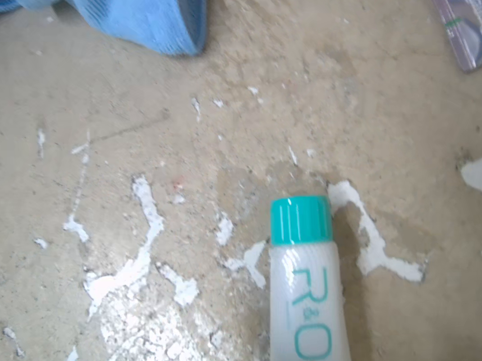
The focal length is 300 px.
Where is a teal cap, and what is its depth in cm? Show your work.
Location: (299, 215)
Edges: (271, 222), (330, 217)
Size in the image = sqrt((330 - 271)^2 + (222 - 217)^2) = 59 px
Actual size: about 2.6 cm
Depth = focal length * actual size / size in the image = 300 * 2.6 / 59 = 13.2 cm
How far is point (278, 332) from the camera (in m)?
0.13
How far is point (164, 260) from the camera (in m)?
0.16
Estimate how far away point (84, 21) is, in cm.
17.8
